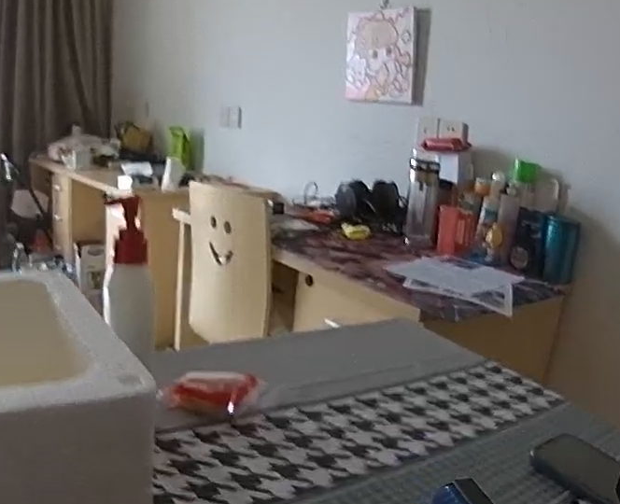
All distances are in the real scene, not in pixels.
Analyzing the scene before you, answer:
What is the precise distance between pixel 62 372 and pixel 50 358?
0.090ft

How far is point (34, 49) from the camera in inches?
130.08

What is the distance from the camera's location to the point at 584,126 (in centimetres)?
123.8

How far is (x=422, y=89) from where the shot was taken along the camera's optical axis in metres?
1.62

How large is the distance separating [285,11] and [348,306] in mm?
1456

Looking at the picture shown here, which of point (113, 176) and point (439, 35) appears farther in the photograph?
point (113, 176)

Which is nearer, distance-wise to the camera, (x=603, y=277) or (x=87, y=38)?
(x=603, y=277)

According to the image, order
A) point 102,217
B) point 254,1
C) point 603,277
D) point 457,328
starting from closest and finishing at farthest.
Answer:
1. point 457,328
2. point 603,277
3. point 254,1
4. point 102,217

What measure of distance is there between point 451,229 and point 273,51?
118.2cm

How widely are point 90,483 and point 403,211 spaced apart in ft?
4.74

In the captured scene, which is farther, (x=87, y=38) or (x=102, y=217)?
(x=87, y=38)

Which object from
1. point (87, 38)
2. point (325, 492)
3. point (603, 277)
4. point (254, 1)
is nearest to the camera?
point (325, 492)

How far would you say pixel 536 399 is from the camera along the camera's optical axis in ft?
2.03

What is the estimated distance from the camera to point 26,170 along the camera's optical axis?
3351 mm

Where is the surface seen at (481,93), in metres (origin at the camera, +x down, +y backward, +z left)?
(-0.425, -1.465, -0.471)

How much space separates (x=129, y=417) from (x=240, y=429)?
297 mm

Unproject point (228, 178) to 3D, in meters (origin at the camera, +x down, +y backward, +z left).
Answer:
(-0.325, -2.514, 0.354)

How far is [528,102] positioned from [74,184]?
2062 millimetres

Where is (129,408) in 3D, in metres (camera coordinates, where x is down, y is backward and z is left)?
(0.057, -0.196, 0.065)

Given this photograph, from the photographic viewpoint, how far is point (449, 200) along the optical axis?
1.47 metres

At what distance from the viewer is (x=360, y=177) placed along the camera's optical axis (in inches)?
73.12

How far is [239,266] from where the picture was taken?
132.1 centimetres

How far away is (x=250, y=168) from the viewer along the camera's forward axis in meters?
2.36
